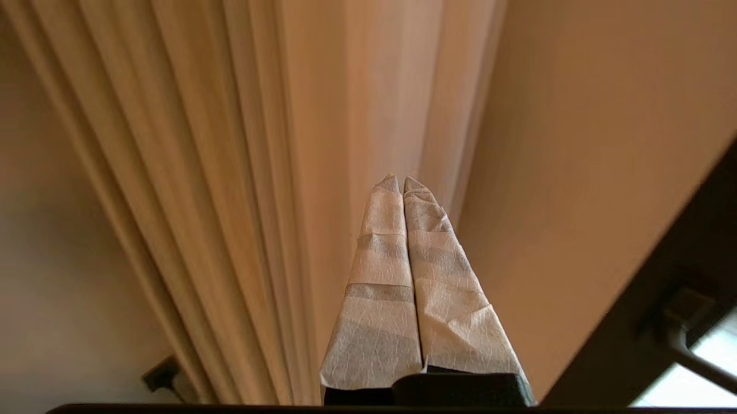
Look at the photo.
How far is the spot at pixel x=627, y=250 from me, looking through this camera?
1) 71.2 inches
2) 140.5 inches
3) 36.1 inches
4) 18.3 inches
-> 4)
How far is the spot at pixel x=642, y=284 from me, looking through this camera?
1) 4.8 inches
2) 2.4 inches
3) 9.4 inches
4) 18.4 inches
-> 4)
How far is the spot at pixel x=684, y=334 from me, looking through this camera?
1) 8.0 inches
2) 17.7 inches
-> 2)
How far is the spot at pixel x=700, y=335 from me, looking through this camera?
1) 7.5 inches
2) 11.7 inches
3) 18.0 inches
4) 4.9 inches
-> 3)
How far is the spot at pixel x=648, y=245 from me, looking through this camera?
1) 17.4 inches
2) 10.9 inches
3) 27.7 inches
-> 1)
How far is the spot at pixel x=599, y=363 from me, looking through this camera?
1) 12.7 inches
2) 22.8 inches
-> 2)
